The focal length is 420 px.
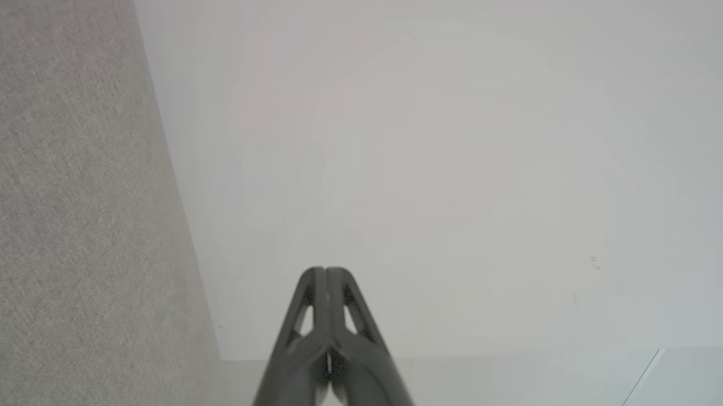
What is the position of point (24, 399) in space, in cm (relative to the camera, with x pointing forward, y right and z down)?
(17.8, -15.7, 9.2)

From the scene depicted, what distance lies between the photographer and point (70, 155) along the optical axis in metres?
0.22

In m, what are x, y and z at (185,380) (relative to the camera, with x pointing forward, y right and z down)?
(0.384, -0.168, 0.169)

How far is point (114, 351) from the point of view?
25.6cm

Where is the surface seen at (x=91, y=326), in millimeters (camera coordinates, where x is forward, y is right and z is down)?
(234, -160, 73)

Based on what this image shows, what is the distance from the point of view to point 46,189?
7.89 inches

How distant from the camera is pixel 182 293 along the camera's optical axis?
0.39 m

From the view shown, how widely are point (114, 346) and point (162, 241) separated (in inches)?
4.39

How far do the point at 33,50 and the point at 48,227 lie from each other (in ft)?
0.29

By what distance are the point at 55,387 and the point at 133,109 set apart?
199 mm

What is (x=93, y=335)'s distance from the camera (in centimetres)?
23.5

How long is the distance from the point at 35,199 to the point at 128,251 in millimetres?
99

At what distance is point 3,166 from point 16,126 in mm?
21

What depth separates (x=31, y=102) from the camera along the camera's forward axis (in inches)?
7.60

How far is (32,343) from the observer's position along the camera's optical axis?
18.5 cm

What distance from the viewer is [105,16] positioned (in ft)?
0.90

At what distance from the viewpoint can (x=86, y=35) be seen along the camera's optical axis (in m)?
0.25
